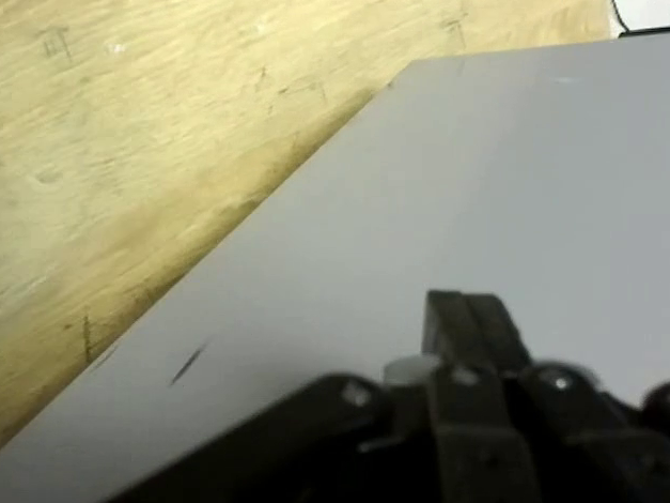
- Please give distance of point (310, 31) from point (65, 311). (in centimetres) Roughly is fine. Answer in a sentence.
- I get 20 cm.
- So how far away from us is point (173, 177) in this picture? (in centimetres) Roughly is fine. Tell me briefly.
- Roughly 38 cm.
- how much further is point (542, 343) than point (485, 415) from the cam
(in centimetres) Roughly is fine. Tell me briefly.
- About 9 cm further away.
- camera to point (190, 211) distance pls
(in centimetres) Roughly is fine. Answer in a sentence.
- I'd say 39 cm.
